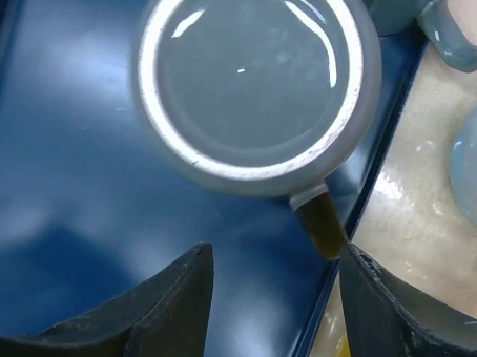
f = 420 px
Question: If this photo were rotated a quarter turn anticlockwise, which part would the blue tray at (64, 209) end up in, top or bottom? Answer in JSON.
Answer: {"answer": "bottom"}

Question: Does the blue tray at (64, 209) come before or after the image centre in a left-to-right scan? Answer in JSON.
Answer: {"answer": "before"}

